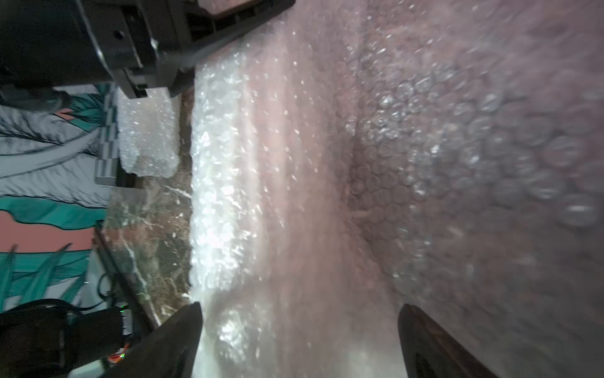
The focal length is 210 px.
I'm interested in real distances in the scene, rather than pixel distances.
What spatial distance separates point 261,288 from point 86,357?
35.8 cm

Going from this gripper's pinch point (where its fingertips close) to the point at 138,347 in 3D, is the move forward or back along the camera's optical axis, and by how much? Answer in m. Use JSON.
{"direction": "back", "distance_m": 0.030}

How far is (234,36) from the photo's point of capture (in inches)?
4.08

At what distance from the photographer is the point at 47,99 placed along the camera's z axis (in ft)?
0.31

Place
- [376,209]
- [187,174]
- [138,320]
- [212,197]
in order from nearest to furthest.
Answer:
[212,197] < [376,209] < [187,174] < [138,320]

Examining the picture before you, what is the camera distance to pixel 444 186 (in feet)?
0.38

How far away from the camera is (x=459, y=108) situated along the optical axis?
11.4 centimetres

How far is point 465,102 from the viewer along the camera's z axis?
11.3 cm

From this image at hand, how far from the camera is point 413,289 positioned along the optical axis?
12.2 cm

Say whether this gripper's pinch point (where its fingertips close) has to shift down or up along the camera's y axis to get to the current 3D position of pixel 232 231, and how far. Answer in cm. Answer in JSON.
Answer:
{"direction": "up", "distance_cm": 3.5}

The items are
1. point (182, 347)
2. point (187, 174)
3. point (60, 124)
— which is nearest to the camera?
point (182, 347)

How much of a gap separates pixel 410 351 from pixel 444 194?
7.5cm

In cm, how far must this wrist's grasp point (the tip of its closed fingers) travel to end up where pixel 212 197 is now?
6.4

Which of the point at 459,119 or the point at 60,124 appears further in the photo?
the point at 60,124

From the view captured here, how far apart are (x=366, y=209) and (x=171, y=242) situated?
27.3 cm

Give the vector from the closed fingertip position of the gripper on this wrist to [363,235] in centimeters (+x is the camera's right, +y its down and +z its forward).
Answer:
(4.2, -2.5, 4.5)

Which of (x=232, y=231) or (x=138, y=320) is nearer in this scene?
(x=232, y=231)

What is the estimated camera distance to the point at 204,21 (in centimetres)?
10.1

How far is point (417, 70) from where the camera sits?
0.418ft

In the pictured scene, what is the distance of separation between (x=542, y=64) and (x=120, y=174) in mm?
511

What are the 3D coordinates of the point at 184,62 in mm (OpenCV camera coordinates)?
(-54, -58, 100)

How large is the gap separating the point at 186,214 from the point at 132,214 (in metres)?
0.19

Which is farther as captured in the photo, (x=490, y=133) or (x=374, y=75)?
(x=374, y=75)

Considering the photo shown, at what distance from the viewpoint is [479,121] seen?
0.11m

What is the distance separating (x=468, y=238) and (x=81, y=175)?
0.69m

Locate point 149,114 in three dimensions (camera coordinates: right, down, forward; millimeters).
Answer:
(-186, -92, 262)

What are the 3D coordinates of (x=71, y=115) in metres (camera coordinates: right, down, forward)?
(-0.484, -0.154, 0.448)
